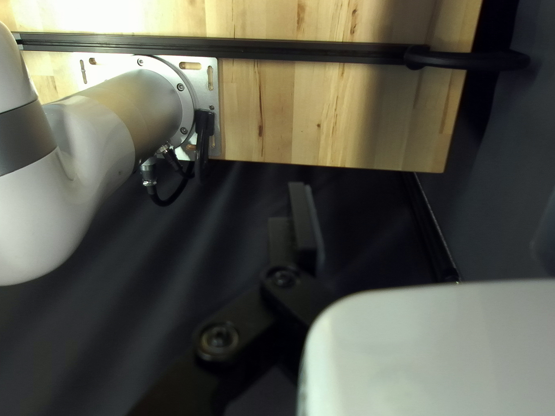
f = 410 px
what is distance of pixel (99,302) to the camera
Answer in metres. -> 0.599
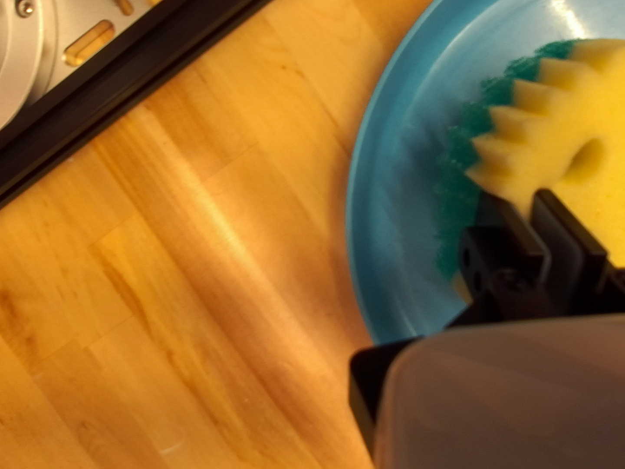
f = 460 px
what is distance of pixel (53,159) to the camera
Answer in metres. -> 0.223
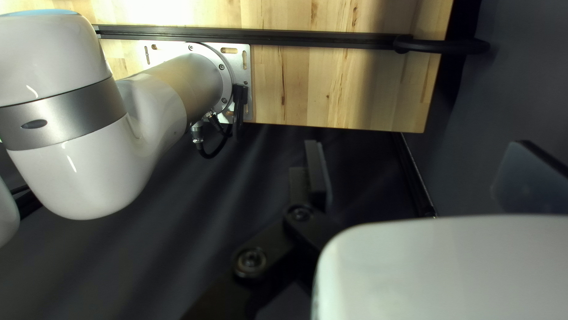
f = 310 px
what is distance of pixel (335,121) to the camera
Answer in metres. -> 0.528
